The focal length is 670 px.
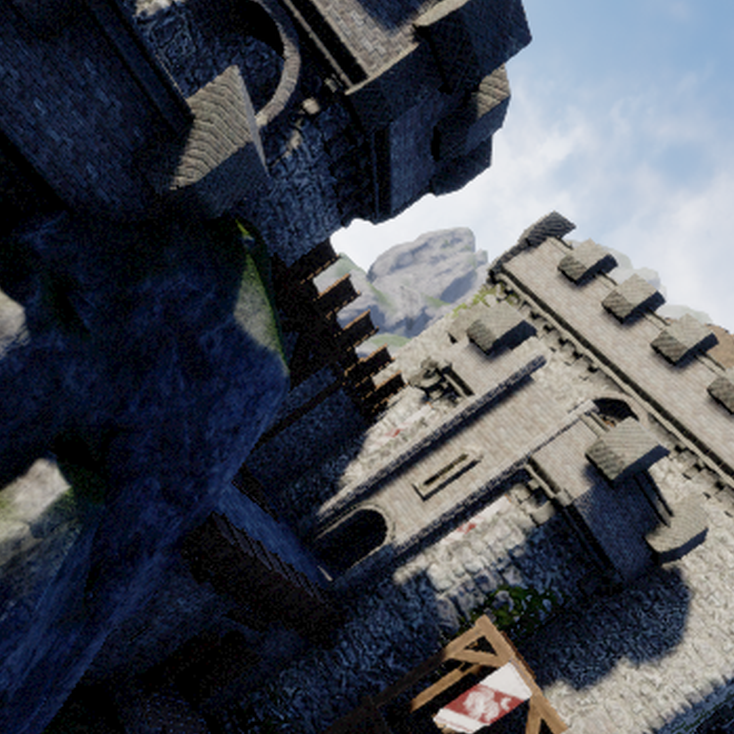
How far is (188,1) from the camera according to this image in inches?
596

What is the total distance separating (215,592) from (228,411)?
233 inches

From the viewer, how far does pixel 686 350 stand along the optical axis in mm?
27405

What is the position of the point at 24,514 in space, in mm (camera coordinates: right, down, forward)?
(-5342, 2319, 10079)

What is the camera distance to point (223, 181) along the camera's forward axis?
12059 mm

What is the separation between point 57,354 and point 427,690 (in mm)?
16705

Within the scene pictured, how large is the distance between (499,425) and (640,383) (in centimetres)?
709

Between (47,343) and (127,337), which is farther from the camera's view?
(127,337)

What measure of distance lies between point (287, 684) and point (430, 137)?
17.4 meters

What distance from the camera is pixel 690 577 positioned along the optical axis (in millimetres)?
23252

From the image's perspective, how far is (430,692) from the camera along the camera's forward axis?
831 inches

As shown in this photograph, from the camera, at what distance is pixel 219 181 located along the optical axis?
11966 mm

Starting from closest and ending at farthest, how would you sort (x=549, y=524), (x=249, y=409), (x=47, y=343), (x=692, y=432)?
(x=47, y=343), (x=249, y=409), (x=549, y=524), (x=692, y=432)

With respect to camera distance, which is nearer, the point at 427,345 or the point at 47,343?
the point at 47,343

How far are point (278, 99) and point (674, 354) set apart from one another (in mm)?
19746

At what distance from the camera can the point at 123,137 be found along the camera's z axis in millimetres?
11539

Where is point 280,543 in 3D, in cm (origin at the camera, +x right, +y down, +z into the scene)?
(-278, 575, 2094)

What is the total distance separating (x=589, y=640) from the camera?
23.1 meters

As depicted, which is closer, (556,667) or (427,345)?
(556,667)

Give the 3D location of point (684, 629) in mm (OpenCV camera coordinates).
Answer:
(10952, 9127, 22324)

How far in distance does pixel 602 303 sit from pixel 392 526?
46.2ft

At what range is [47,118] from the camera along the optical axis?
11.0 meters

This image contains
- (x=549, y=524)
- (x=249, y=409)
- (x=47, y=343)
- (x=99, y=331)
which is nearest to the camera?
(x=47, y=343)
